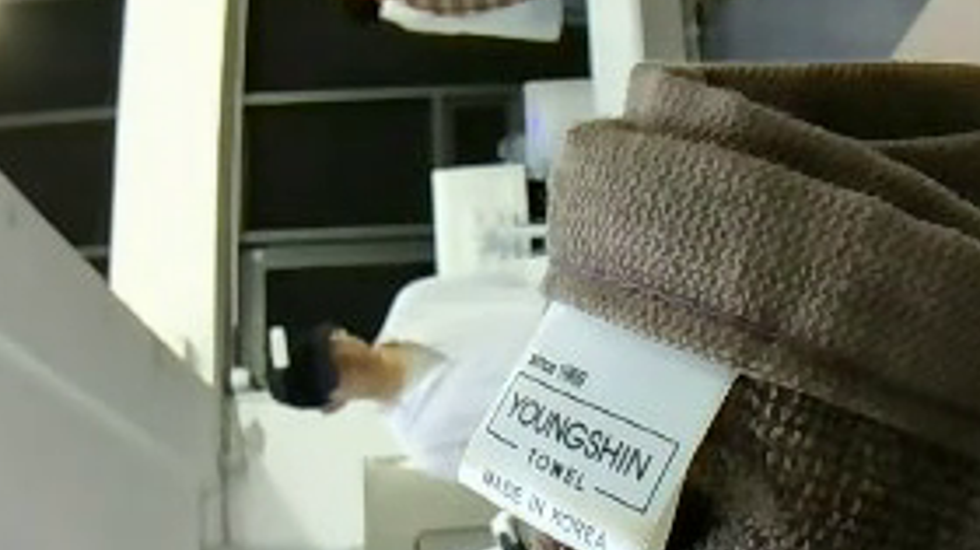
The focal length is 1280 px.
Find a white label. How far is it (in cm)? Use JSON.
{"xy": [589, 439], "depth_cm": 11.3}
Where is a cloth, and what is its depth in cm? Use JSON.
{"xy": [855, 236], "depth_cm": 10.3}
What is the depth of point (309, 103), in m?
5.367
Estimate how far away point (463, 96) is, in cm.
539.1
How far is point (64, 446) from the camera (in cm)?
401.4
